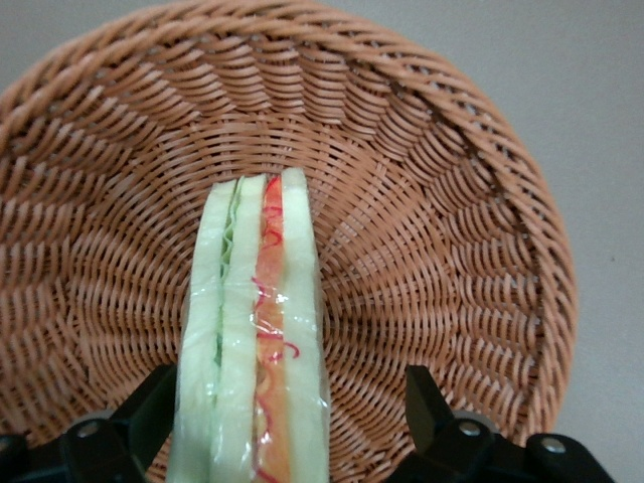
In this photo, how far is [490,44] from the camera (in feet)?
0.68

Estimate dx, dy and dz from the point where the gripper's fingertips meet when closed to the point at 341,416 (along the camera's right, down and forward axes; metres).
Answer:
(0.022, 0.047, 0.065)

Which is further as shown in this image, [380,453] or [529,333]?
[380,453]

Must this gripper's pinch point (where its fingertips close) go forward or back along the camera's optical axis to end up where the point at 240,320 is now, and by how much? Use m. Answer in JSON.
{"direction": "back", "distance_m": 0.025}

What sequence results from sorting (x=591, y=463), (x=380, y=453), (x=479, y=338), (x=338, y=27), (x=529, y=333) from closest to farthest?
1. (x=591, y=463)
2. (x=338, y=27)
3. (x=529, y=333)
4. (x=479, y=338)
5. (x=380, y=453)

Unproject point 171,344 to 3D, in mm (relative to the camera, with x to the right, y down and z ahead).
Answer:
(-86, 55, 218)

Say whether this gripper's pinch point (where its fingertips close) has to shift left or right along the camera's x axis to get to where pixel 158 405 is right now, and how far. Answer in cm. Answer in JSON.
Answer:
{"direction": "left", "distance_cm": 4.4}

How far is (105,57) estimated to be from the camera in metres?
0.15

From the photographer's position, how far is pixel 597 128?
0.22 metres

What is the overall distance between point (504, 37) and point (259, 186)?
154 mm

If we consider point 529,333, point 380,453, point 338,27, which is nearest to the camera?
point 338,27

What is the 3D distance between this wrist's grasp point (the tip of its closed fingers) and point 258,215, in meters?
0.07

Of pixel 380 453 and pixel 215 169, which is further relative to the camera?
pixel 380 453

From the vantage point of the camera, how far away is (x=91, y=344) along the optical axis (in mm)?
218

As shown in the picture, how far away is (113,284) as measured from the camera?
0.698ft

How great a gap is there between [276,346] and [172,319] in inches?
4.11

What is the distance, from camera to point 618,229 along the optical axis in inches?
8.97

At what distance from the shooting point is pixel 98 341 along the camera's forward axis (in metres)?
0.22

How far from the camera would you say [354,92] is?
17.4cm

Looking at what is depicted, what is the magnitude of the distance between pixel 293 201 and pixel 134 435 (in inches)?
4.05

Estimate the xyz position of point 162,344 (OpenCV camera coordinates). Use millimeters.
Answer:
(-91, 55, 218)

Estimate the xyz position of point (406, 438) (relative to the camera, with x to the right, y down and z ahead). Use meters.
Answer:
(0.049, 0.116, 0.235)

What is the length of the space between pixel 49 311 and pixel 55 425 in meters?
0.06

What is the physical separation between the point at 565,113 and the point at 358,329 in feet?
0.54

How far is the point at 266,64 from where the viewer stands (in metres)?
0.17

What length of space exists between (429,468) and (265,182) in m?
0.14

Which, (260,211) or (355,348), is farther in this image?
(355,348)
